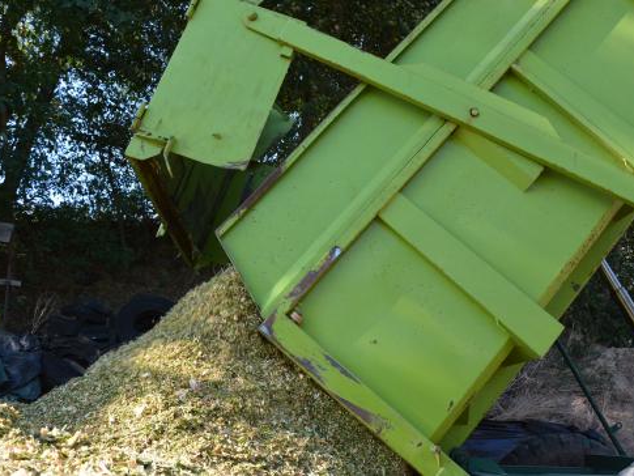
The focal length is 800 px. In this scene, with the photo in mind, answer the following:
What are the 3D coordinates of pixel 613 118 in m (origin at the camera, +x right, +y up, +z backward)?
(1.17, 0.47, -3.17)

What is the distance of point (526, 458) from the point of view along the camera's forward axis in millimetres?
3889

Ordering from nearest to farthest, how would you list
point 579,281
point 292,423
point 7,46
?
1. point 292,423
2. point 579,281
3. point 7,46

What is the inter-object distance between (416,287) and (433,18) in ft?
4.16

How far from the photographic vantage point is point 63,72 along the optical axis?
9.24 metres

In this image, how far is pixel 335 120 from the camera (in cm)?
331

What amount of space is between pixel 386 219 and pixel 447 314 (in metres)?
0.43

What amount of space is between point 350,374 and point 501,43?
149cm

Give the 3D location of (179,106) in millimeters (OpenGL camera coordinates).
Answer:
(-567, 542, -3297)

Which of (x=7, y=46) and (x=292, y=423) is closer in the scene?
(x=292, y=423)

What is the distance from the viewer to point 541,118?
3.14 m

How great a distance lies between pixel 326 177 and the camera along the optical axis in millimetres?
3212

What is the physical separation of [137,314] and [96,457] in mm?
3107

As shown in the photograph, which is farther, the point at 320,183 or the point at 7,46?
the point at 7,46

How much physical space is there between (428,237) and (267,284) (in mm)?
646

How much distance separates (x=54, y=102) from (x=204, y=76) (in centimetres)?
627

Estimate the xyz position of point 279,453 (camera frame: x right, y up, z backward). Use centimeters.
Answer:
(-13, -75, -281)

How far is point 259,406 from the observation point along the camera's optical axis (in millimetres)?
2967

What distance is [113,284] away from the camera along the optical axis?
10331mm

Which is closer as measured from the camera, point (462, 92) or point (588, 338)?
point (462, 92)

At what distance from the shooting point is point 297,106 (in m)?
8.74

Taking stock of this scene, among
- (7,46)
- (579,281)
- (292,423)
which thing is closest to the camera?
(292,423)

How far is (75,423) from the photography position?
293cm
